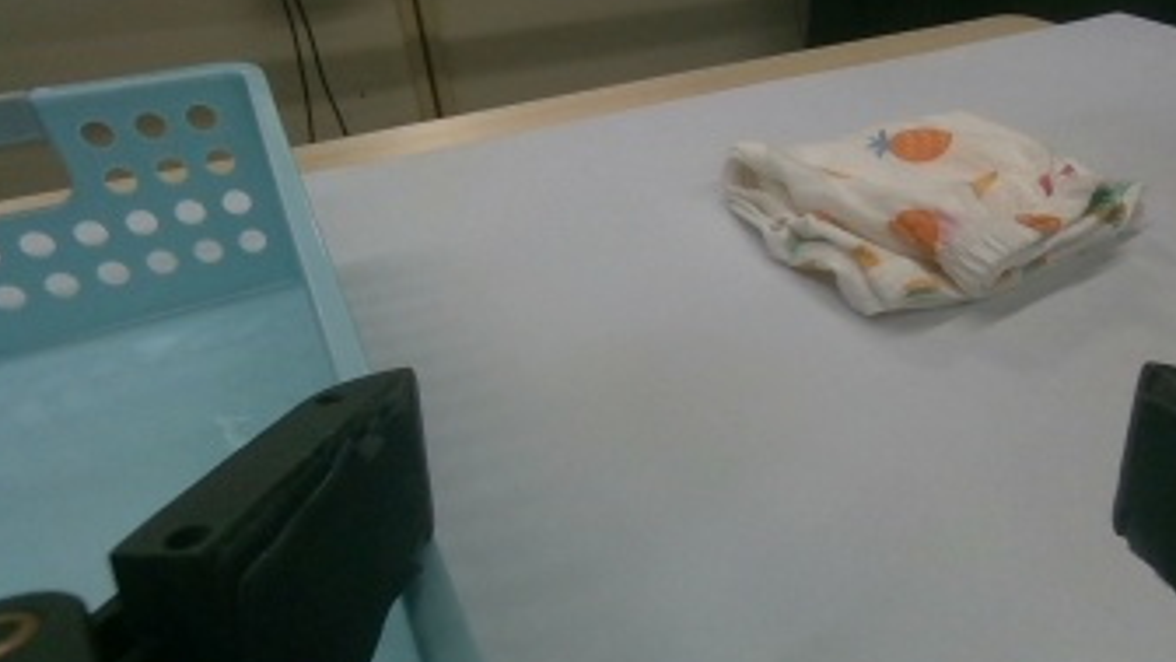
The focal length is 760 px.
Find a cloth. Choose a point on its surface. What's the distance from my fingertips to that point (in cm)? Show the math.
Where the fingertips would meet: at (762, 401), depth ≈ 11.4 cm
Cloth: at (929, 204), depth ≈ 28.9 cm
Forward = object depth − fingertip depth = 28.9 − 11.4 = 17.5 cm
Right of the fingertips ≈ 7.8 cm
Down from the fingertips ≈ -6.3 cm
Straight-line distance = √(forward² + right² + down²) = √(17.5² + 7.8² + (-6.3)²) = 20.2 cm
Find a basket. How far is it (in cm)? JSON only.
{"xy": [152, 323], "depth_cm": 27.6}
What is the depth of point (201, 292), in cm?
28.1
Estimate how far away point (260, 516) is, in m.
0.064
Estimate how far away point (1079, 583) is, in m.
0.193
